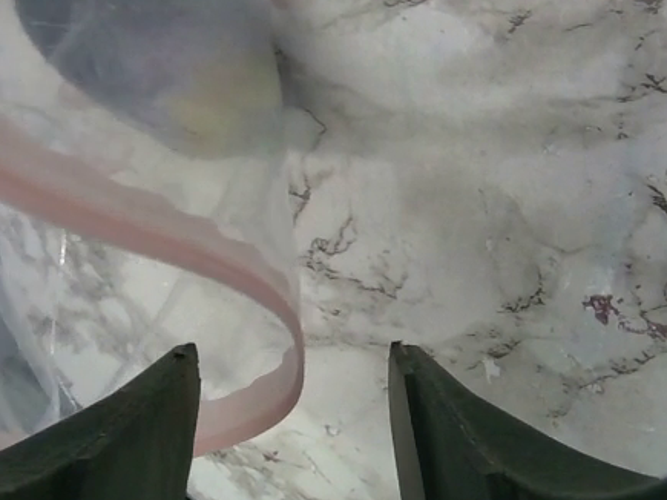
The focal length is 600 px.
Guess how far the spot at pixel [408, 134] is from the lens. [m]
0.209 meters
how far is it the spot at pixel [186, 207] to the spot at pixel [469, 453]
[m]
0.251 meters
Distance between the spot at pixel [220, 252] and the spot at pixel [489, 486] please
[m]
0.240 meters
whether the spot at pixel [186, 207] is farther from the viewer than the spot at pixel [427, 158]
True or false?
true
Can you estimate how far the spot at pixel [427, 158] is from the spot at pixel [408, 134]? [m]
0.011 meters
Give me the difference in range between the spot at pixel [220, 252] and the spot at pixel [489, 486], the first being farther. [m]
0.227 meters
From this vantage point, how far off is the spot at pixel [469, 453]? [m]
0.080 meters
